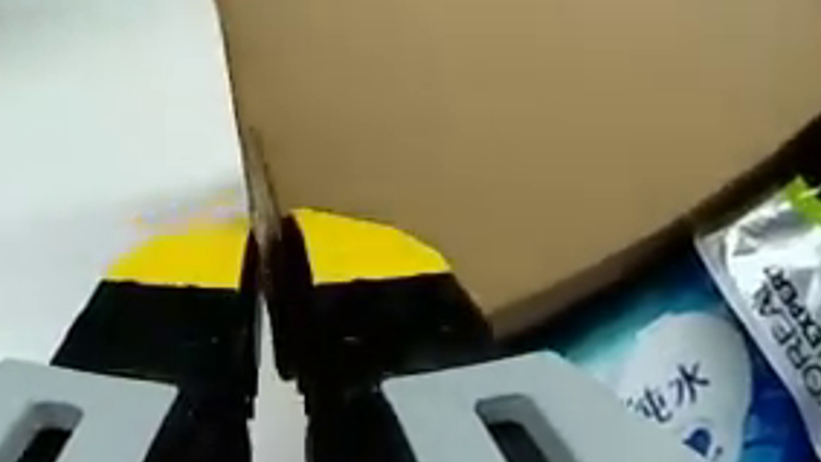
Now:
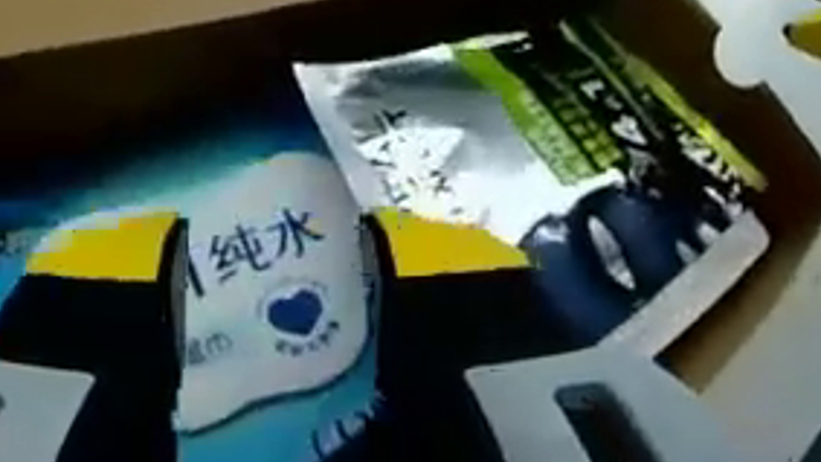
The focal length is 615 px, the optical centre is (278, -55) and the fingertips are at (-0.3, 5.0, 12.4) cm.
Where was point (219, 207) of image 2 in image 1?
[629, 374]
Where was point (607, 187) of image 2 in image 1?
out of view
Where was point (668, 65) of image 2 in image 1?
out of view
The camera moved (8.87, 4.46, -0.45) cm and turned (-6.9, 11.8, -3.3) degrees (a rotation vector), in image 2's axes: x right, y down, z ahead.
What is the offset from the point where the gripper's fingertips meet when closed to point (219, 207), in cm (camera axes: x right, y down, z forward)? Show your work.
Match in image 1: (629, 374)
Lens distortion: too large to triangulate
Estimated depth ≈ 17.2 cm
Right of the camera ≈ -1.8 cm
Down from the camera ≈ 7.9 cm
From the fingertips = (right, down, depth) − fingertips = (-1.8, 7.9, 17.2) − (-0.3, 5.0, 12.4) = (-1.5, 2.9, 4.8) cm
Would closing now pinch that exact spot? no
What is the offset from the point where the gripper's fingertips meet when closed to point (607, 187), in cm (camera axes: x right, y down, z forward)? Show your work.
Match in image 1: out of view, so can't triangulate
Estimated depth ≈ 16.4 cm
Right of the camera ≈ 10.4 cm
Down from the camera ≈ 7.7 cm
From the fingertips = (right, down, depth) − fingertips = (10.4, 7.7, 16.4) − (-0.3, 5.0, 12.4) = (10.7, 2.7, 4.0) cm
Would closing now pinch that exact spot? no
